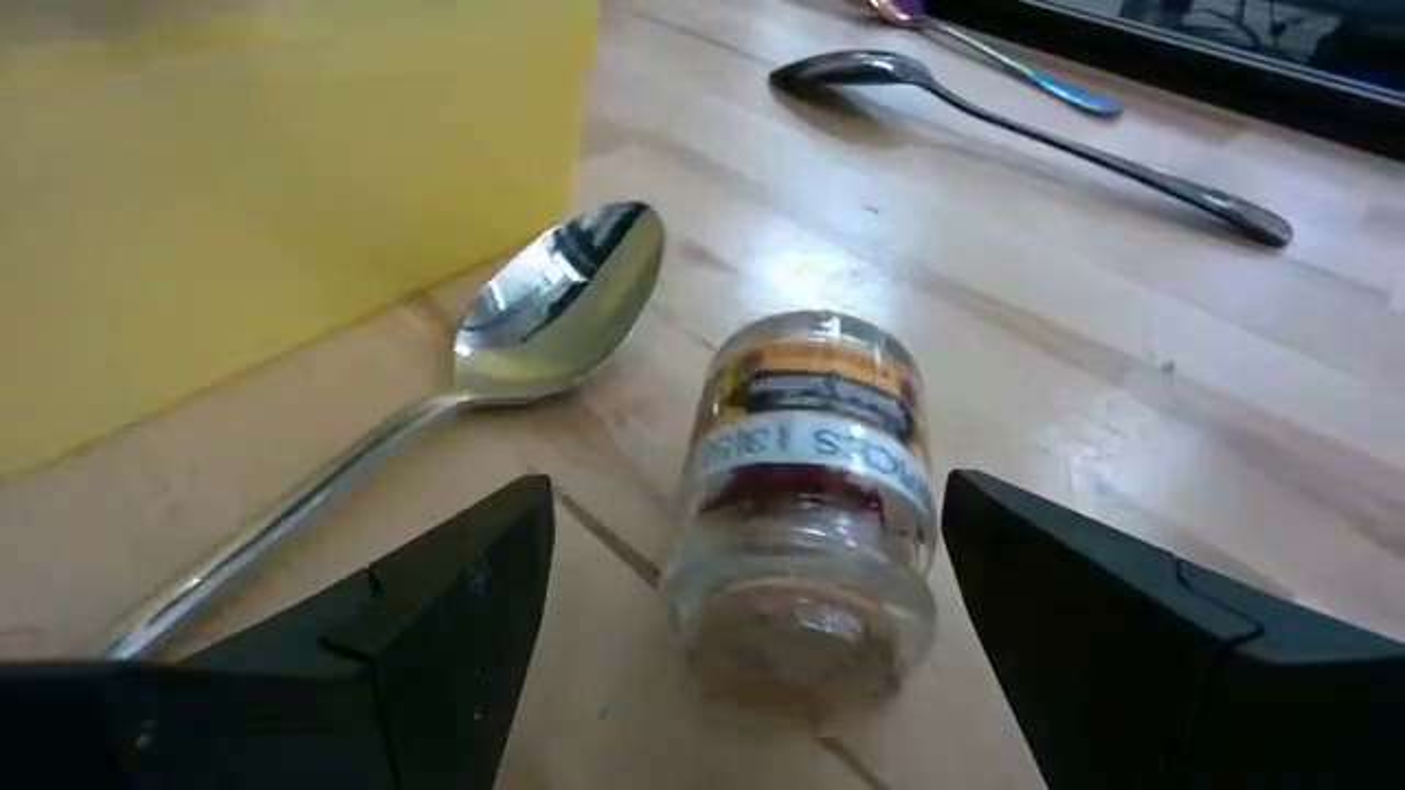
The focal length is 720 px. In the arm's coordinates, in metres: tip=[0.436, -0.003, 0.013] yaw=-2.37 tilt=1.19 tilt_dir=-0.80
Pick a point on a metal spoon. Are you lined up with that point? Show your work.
Metal spoon: pixel (495, 330)
Spot straight below the gripper: (768, 512)
Gap right in the picture ≈ -0.056 m
Gap up in the picture ≈ 0.057 m
Picture right, in the arm's axes = (cos(yaw), sin(yaw)) = (cos(-2.37), sin(-2.37)) = (-0.717, -0.697)
Picture up, in the arm's axes = (-sin(yaw), cos(yaw)) = (0.697, -0.717)
Move = gap right × picture right + gap up × picture up = -0.056 × (-0.717, -0.697) + 0.057 × (0.697, -0.717) = (0.080, -0.002) m
New position = tip + move = (0.436, -0.003) + (0.080, -0.002) = (0.516, -0.005) m
Length of the move = √(0.080² + (-0.002)²) = 0.080 m
Lined up (within 0.02 m)? 0.080 ≥ 0.02, so no
